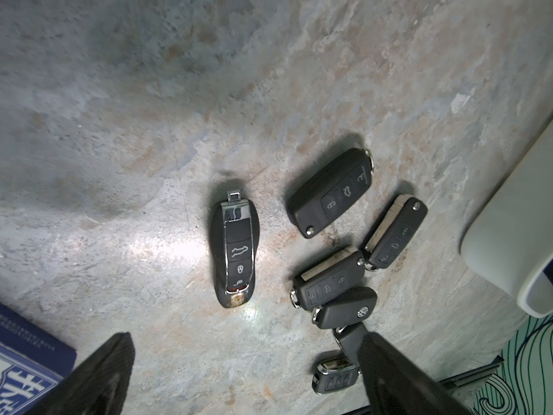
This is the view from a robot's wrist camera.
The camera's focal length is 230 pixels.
When packing items in order from the camera's right side to its left side, would the gripper be packed after the black Volkswagen fob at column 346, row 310?

Yes.

When a scanner sweeps this picture from top to bottom, does it reach the black Volkswagen fob later than the chrome-trimmed car key at column 408, row 211?

Yes.

